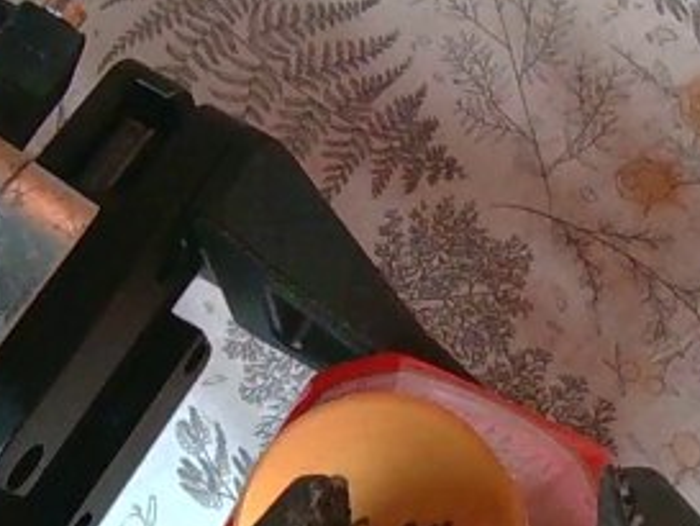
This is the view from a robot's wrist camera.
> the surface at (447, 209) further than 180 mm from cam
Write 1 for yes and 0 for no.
1
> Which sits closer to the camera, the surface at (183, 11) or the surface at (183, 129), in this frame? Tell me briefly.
Should be the surface at (183, 129).
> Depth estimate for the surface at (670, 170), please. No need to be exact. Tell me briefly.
Around 341 mm.
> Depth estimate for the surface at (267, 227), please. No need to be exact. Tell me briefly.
About 172 mm from the camera.
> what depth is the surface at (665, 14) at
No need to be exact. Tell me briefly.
About 359 mm from the camera.
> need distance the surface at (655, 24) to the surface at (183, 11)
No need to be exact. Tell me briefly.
About 181 mm, straight-line.
